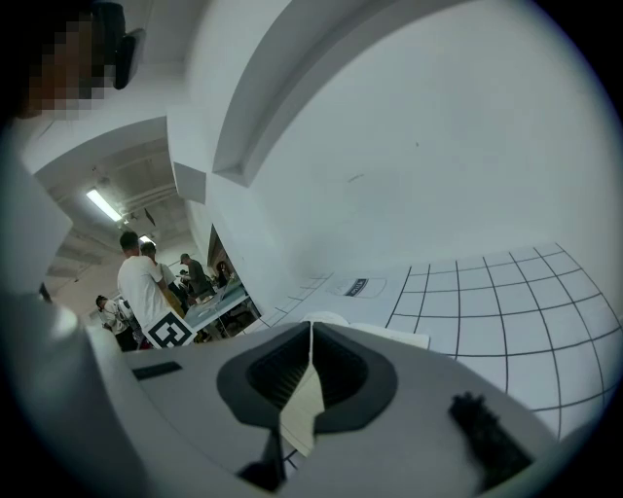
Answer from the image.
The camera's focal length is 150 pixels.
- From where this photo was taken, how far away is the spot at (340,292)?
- approx. 432 mm
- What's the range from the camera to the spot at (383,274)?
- approx. 406 mm
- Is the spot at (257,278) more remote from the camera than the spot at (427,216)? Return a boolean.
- true
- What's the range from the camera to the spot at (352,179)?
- approx. 387 mm
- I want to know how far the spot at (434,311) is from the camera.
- approx. 202 mm
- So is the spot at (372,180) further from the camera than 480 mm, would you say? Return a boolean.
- false
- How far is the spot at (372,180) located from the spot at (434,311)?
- approx. 331 mm
